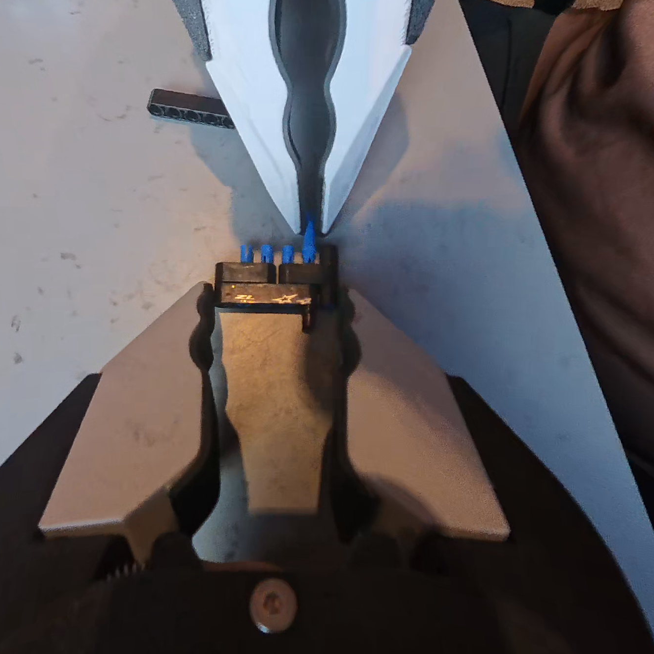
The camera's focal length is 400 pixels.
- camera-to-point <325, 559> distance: 13.4 centimetres
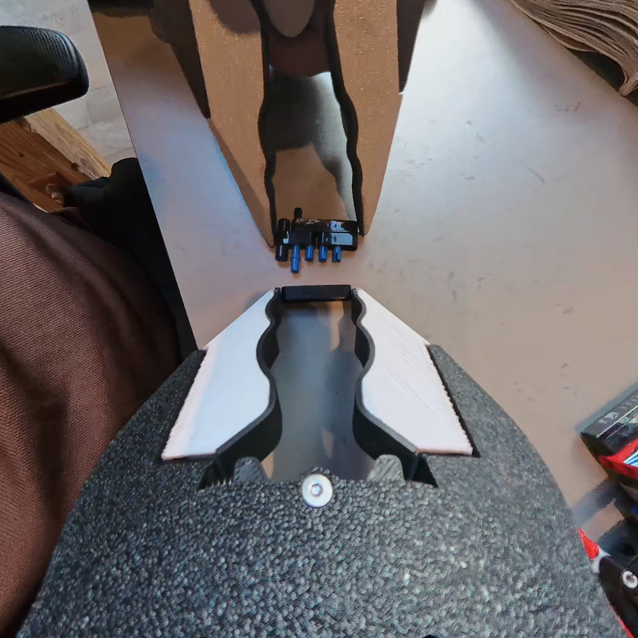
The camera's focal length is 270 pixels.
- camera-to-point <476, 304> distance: 15.3 centimetres
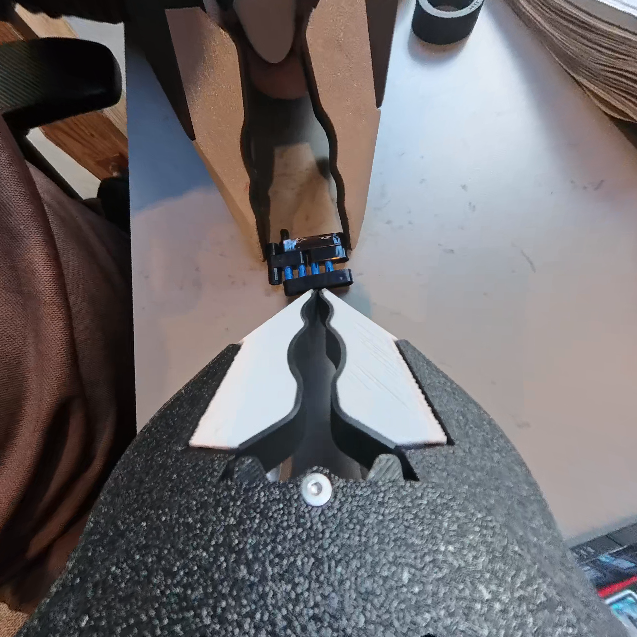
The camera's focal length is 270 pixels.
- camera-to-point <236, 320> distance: 15.6 centimetres
